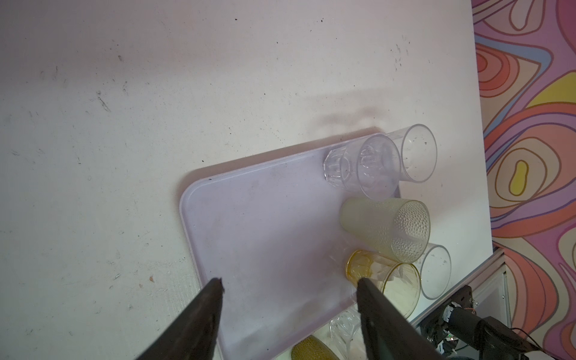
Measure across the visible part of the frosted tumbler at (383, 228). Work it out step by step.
Physical span ≈ 6.8 cm
Edges: (380, 252), (387, 199)
Span in the image = √((387 - 380)² + (252 - 199)²) = 53 px
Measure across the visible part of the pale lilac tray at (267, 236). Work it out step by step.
Physical span ≈ 27.1 cm
Edges: (260, 164), (305, 336)
Span in the image = √((305 - 260)² + (336 - 164)²) = 178 px
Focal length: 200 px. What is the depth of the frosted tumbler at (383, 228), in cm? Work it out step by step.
Depth = focal length · physical span / span in the image = 200 · 6.8 / 53 = 25.7 cm
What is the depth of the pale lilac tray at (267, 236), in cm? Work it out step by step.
Depth = focal length · physical span / span in the image = 200 · 27.1 / 178 = 30.4 cm
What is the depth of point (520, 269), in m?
0.593
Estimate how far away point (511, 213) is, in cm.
58.2
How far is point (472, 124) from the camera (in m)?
0.526
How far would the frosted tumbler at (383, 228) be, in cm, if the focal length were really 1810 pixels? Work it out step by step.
Depth = focal length · physical span / span in the image = 1810 · 6.8 / 53 = 232.2 cm
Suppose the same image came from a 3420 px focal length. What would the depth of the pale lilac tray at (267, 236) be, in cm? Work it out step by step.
Depth = focal length · physical span / span in the image = 3420 · 27.1 / 178 = 520.7 cm
